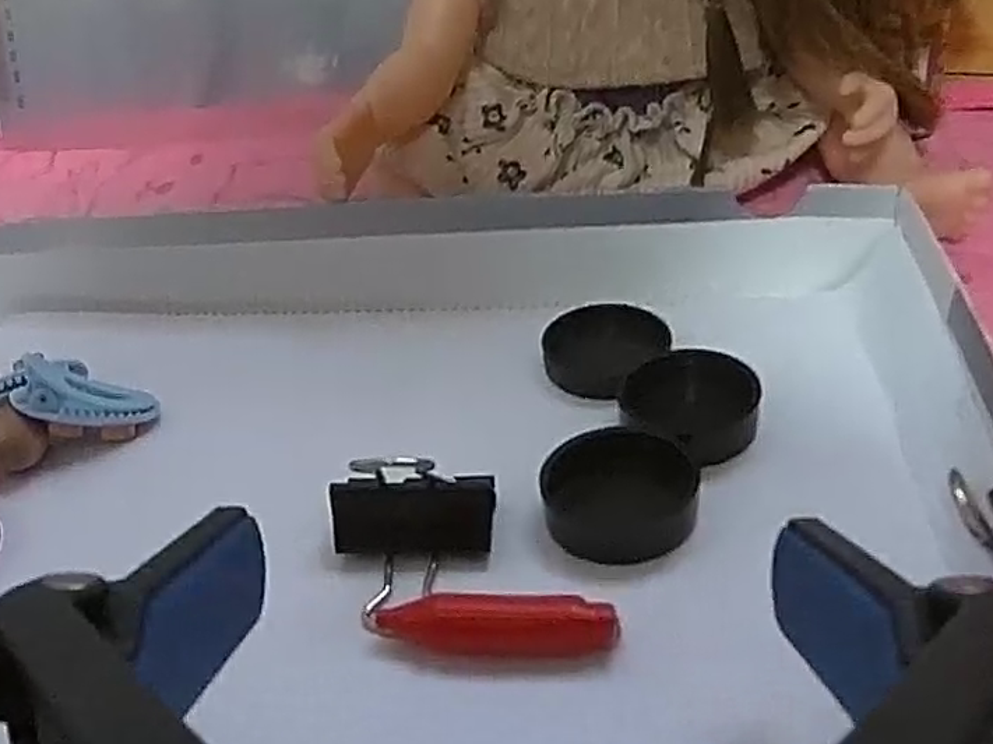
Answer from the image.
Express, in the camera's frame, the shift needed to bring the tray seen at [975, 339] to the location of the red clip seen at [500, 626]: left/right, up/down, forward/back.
0.103 m to the left; 0.051 m down; 0.029 m back

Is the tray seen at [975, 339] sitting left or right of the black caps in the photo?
Right

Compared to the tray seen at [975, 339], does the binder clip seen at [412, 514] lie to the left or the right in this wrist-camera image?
Left

